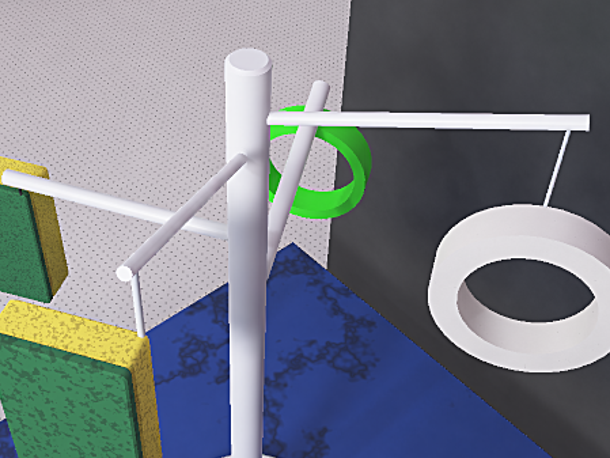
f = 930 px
The point at (52, 379) from the sponge at (76, 397), distance?
1.3cm
How far is the point at (75, 421) located from the point at (7, 268)?
A. 25.5cm B. 15.1cm
A
Give me the range from the camera to the point at (300, 63).
A. 110.7cm B. 237.6cm C. 51.6cm D. 509.9cm
B
Could you estimate how far the point at (477, 349) is from the camera?
A. 53.7cm B. 33.7cm C. 21.1cm D. 13.3cm
A
Need to know the nearer one: the point at (52, 379) or the point at (170, 343).
A. the point at (52, 379) B. the point at (170, 343)
A
